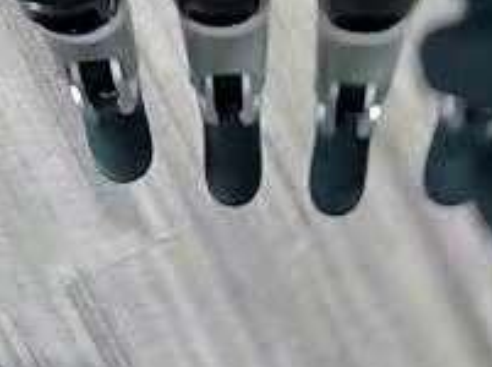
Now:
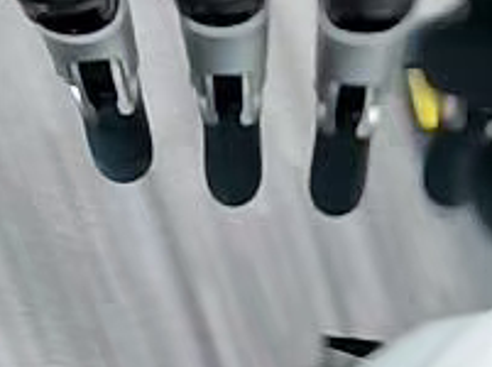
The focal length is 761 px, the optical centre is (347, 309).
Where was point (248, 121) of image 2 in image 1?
on the gripper
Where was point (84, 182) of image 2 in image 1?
hidden
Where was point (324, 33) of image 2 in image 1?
on the gripper
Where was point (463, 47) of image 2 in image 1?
on the gripper
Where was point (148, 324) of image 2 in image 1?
[403, 348]
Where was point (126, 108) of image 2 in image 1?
on the gripper
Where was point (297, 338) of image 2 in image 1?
out of view
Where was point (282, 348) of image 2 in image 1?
out of view
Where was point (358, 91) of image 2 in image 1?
on the gripper
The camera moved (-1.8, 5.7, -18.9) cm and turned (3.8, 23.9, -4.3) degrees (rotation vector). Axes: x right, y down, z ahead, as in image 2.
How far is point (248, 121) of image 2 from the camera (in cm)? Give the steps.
In image 1: it moves with the camera, so can't triangulate
Depth ~ 17.4 cm
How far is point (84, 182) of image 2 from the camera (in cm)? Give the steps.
In image 1: hidden, so can't triangulate
Depth ~ 78.7 cm
